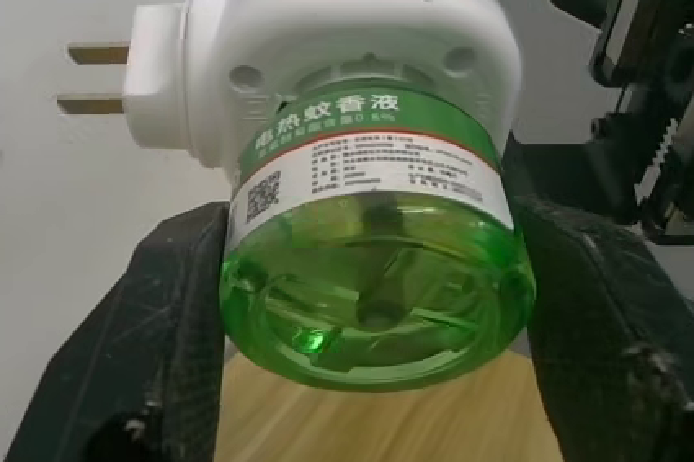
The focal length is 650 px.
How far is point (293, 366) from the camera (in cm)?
8.8
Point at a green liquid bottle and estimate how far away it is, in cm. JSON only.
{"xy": [378, 275], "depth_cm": 7.8}
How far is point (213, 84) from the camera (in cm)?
9.6
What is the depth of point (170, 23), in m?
0.106
